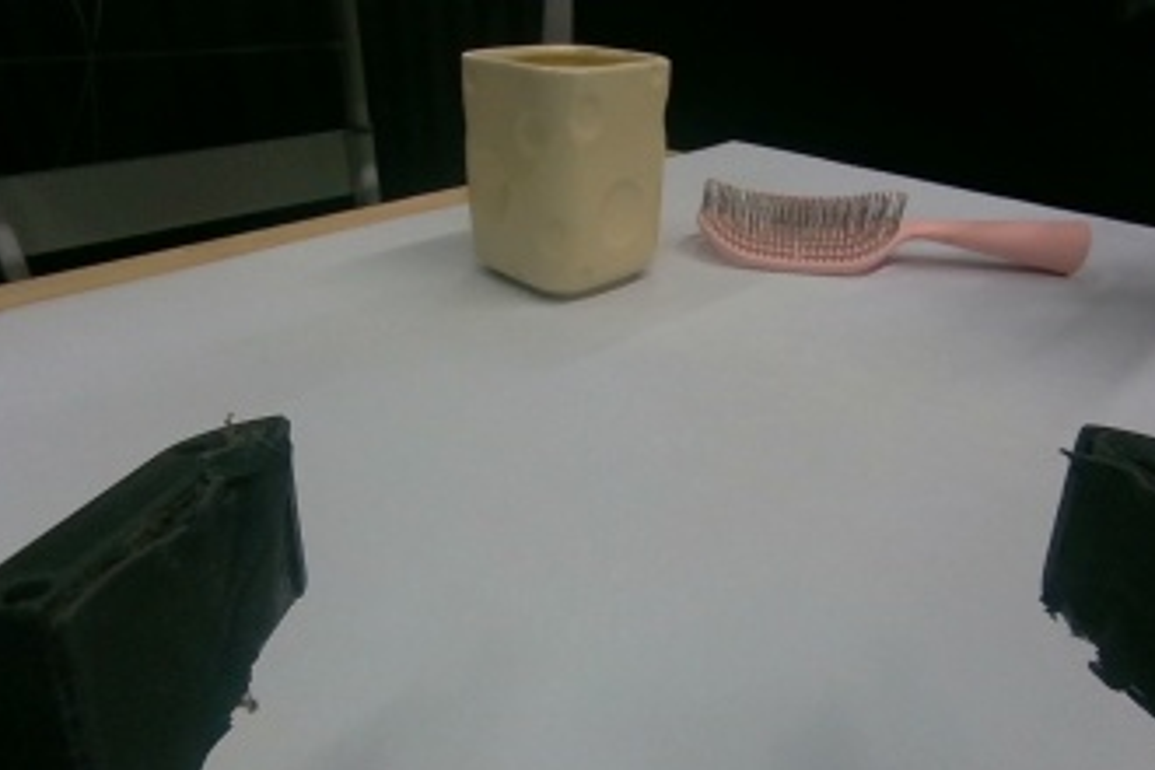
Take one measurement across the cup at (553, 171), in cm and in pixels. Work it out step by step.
Real span ≈ 10.0 cm
Edge pixels: (467, 171), (663, 171)
Span in pixels = 663 − 467 = 196 px
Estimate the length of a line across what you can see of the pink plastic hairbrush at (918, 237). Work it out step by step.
Real span ≈ 22.3 cm
Edge pixels: (701, 222), (1085, 250)
Span in pixels = √((1085 − 701)² + (250 − 222)²) = 385 px
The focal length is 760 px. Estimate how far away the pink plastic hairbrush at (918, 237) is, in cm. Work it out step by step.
Depth = focal length × real span ÷ span in pixels = 760 × 22.3 ÷ 385 = 44.0 cm
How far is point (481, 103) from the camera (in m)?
0.365
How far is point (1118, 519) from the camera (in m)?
0.080
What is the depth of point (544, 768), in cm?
16.9
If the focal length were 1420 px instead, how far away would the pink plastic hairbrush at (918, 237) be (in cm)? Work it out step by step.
Depth = focal length × real span ÷ span in pixels = 1420 × 22.3 ÷ 385 = 82.2 cm
